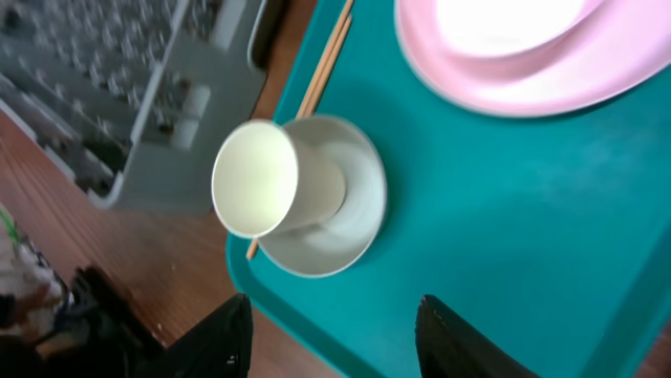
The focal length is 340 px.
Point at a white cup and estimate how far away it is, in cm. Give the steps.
Location: (278, 184)
Opposite edges: (241, 236), (302, 143)
Size in the image = sqrt((302 - 241)**2 + (236 - 143)**2) = 111 px
Real size ~ 7.4 cm
Depth = focal length * real size / size in the image = 340 * 7.4 / 111 = 22.7 cm
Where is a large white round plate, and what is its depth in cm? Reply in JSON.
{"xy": [312, 251], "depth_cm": 28.1}
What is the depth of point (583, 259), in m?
0.211
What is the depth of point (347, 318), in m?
0.284
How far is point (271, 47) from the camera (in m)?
0.342
